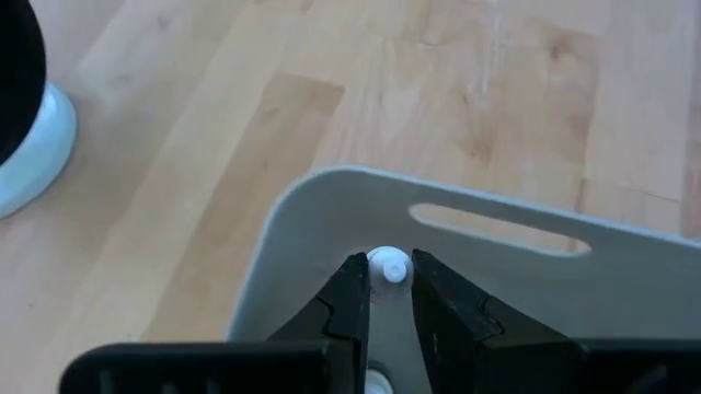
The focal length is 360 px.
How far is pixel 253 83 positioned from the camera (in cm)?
20.3

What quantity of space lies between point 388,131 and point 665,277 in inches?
5.12

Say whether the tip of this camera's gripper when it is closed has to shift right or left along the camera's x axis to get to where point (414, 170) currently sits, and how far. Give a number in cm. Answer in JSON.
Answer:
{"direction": "right", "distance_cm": 2.1}

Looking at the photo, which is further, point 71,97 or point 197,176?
point 71,97

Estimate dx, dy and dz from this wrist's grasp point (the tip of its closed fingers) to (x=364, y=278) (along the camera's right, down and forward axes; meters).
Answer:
(-0.007, 0.000, -0.023)

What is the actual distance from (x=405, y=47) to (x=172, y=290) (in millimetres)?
178

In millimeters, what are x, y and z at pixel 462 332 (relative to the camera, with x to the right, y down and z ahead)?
(20, 24, 65)

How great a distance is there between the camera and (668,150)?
169 mm

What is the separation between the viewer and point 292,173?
185 mm

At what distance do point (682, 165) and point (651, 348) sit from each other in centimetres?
18.4

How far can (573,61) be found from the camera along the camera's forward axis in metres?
0.19

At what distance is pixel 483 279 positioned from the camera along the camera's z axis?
13.8cm

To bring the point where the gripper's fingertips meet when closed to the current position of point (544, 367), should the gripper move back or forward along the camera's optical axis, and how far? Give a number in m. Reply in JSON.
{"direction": "back", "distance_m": 0.067}

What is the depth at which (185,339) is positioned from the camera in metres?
0.17

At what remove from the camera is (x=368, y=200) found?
13.7 centimetres

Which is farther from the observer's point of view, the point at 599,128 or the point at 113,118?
the point at 113,118

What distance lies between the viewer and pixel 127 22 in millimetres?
227

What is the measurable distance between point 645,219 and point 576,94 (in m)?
0.07

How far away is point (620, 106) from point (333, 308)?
0.620ft

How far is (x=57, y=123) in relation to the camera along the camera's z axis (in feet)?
0.66

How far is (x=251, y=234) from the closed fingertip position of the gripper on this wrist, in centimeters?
9.1

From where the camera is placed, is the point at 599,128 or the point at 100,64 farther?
the point at 100,64

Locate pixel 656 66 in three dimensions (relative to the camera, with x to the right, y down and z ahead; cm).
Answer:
(15.8, -7.0, 18.3)

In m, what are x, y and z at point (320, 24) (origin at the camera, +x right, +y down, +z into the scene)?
(-0.020, -0.106, 0.211)

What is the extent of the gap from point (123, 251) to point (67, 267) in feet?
0.10
